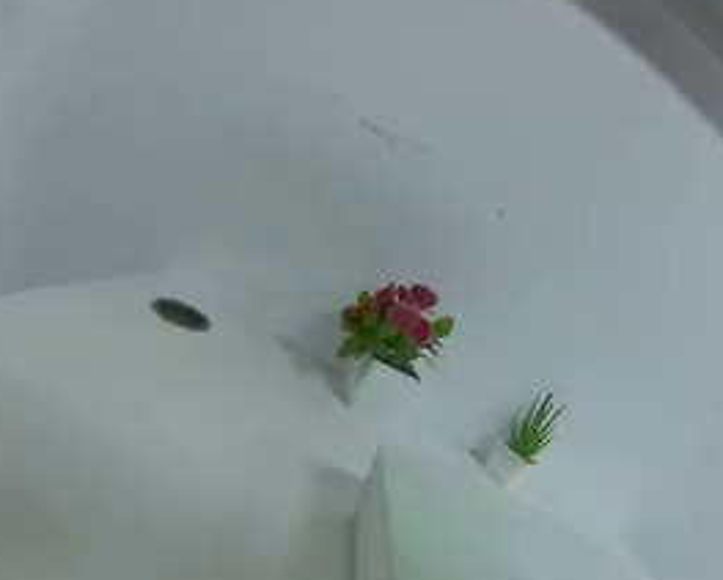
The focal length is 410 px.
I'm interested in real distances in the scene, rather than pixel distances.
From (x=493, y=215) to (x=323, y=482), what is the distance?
374 mm

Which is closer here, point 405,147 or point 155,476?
point 155,476

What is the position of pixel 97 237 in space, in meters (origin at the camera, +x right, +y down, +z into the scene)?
(-0.369, -0.088, 0.582)

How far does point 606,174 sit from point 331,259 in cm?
37.2

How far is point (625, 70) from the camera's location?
49.3 centimetres

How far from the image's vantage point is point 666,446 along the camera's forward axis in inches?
19.15

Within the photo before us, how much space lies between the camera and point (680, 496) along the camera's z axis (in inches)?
19.01

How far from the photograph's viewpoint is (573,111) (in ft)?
1.649

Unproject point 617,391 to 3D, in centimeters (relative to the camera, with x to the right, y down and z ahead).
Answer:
(35.6, 12.9, 49.7)

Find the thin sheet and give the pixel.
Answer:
(463, 542)

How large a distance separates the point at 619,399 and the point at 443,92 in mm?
478

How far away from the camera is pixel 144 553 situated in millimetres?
202

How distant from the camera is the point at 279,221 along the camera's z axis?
548 millimetres

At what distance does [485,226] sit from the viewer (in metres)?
0.517

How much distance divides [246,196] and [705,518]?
88.0cm

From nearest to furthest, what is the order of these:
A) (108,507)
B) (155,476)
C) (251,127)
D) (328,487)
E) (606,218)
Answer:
(108,507) → (155,476) → (328,487) → (606,218) → (251,127)

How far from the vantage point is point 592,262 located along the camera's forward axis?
1.643 feet

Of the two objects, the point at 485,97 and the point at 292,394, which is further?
the point at 485,97
